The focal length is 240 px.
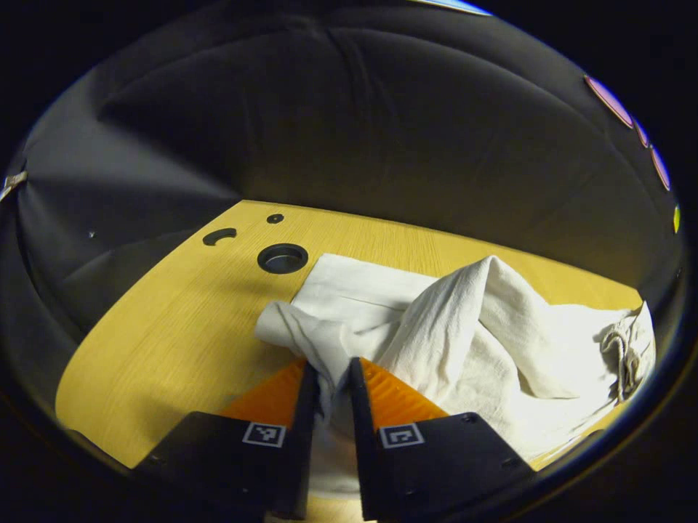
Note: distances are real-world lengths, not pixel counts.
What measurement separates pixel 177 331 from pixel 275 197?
239 millimetres

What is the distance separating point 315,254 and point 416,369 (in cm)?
16.6

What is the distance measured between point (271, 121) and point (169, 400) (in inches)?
11.84

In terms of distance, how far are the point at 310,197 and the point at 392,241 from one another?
0.128 m

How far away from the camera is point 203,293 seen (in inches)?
7.01

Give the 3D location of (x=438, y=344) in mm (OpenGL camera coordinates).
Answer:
(51, -53, -117)

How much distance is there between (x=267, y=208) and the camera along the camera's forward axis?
315 mm

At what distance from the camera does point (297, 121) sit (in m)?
0.196

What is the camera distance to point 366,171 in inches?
9.68

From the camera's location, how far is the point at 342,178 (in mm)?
261

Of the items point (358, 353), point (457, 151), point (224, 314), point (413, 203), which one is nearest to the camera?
point (358, 353)

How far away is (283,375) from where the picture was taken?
4.13 inches

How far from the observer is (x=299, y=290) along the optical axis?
0.651 ft

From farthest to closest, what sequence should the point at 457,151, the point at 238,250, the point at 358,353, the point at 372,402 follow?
the point at 238,250 → the point at 457,151 → the point at 358,353 → the point at 372,402

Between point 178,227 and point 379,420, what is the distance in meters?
0.400

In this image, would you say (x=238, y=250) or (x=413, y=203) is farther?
(x=413, y=203)

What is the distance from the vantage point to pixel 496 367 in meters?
0.124

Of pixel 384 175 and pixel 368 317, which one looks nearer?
pixel 368 317

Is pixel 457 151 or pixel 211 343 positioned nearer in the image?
pixel 211 343

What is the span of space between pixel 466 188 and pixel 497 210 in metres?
0.059

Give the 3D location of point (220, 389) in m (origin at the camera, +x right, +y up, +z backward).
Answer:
(-0.083, -0.096, -0.113)

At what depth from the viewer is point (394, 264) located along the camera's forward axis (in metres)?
0.243

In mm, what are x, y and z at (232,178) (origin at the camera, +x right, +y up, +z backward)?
(-161, 134, -276)
